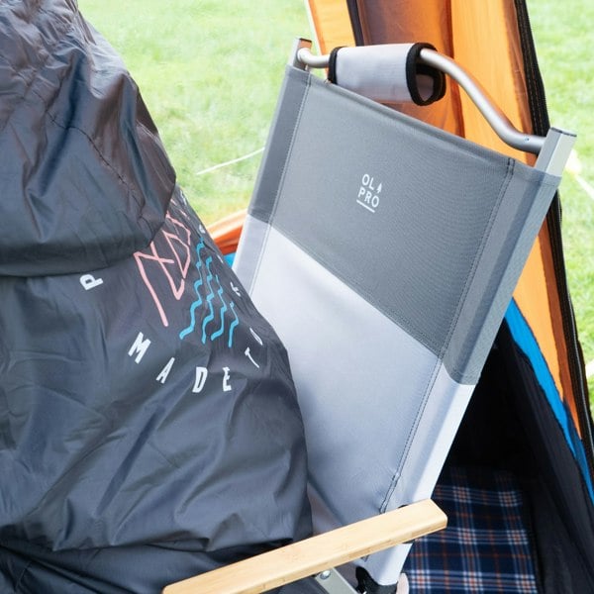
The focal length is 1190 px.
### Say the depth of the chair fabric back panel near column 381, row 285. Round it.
around 5 ft

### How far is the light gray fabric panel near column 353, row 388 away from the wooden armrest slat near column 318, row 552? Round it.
around 1 ft

